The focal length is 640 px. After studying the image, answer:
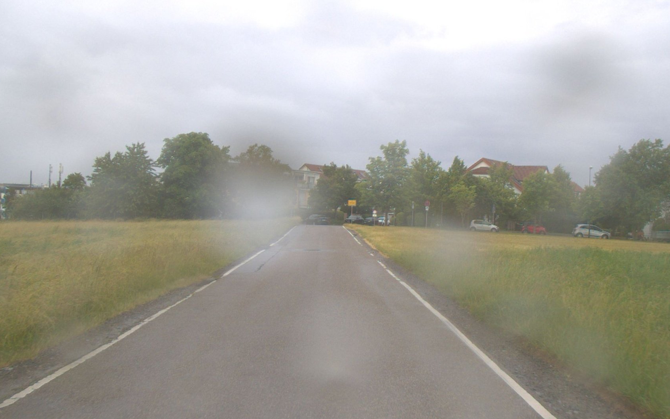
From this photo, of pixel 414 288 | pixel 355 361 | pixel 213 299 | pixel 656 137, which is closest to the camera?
pixel 355 361

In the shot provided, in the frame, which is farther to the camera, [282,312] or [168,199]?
[168,199]

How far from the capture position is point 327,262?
20.4m

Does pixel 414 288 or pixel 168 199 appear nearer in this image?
pixel 414 288

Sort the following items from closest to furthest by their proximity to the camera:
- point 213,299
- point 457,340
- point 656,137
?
point 457,340 → point 213,299 → point 656,137

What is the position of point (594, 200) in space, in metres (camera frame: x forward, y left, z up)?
(70.12, -28.60, 0.91)

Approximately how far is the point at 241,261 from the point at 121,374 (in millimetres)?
15205

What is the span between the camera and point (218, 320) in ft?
30.3

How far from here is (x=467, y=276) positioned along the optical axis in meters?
14.0

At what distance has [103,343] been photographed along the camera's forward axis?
7877mm

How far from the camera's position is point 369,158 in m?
75.8

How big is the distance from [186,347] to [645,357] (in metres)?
4.90

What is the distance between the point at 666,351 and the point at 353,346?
10.8 feet

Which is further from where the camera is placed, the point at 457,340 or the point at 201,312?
the point at 201,312

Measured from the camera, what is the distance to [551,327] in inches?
308

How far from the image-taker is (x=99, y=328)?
8858mm

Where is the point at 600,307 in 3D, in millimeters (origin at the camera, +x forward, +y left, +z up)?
(8839, -3688, -1292)

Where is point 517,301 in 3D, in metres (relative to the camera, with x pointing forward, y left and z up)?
(9.59, -2.76, -1.33)

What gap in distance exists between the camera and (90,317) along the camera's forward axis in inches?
361

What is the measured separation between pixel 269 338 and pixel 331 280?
7.22 meters

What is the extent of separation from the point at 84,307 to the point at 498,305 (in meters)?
6.21

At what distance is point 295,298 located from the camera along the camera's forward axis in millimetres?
11763

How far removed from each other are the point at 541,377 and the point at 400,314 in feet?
12.4
